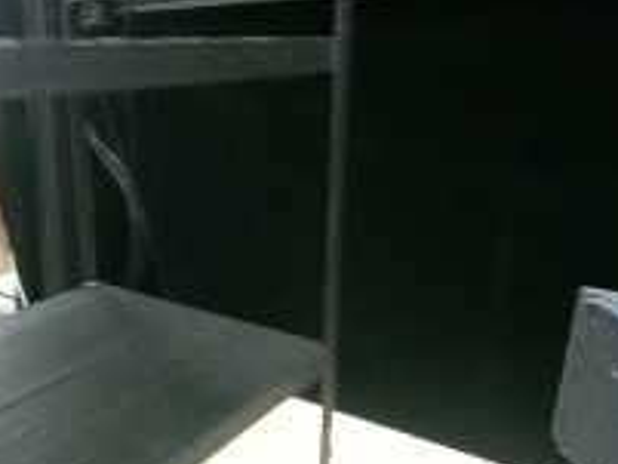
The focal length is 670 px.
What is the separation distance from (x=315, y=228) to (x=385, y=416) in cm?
39.3

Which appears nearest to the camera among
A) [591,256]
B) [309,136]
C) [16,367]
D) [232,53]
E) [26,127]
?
[232,53]

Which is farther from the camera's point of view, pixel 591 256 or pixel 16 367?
pixel 591 256

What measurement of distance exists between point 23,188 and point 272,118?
28.38 inches

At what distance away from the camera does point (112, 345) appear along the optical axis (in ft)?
1.232

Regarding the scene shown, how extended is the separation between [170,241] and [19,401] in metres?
1.232

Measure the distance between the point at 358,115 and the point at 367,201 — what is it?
0.158 meters

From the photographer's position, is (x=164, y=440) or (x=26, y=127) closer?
(x=164, y=440)

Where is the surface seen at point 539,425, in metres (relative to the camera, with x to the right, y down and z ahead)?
(0.383, 0.331, 1.213)

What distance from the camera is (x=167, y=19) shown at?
139.3cm

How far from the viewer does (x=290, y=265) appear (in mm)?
1385

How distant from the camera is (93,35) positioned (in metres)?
1.443

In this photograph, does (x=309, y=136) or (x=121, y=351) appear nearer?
(x=121, y=351)

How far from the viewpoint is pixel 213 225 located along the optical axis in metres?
1.458

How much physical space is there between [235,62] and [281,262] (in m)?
1.128

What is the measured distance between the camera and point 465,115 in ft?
3.856

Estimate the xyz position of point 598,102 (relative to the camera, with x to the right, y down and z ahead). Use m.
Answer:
(0.415, -0.189, 1.088)

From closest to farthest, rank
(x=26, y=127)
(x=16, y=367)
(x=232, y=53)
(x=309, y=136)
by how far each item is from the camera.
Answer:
1. (x=232, y=53)
2. (x=16, y=367)
3. (x=309, y=136)
4. (x=26, y=127)

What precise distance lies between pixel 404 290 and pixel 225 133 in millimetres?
479

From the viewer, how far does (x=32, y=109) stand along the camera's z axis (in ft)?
4.904

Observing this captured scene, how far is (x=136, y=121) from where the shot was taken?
1.498 metres

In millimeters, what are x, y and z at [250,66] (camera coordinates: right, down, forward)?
(-25, -70, 284)

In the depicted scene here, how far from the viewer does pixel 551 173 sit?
1.137 metres
